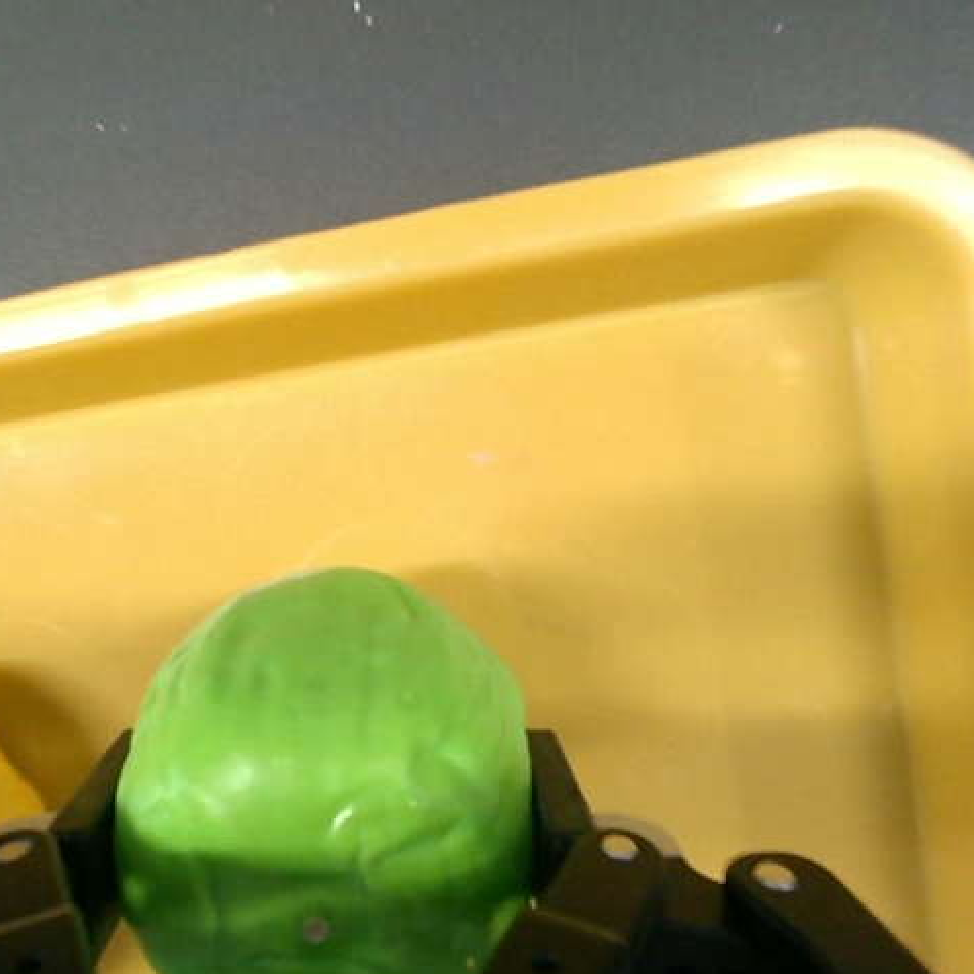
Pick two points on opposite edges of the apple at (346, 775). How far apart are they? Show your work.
True span ≈ 6.4 cm
Endpoints: (121, 775), (530, 775)
Span in pixels = 530 - 121 = 409 px
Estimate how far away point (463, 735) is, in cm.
11.8
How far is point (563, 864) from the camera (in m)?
0.11
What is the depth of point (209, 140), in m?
0.20
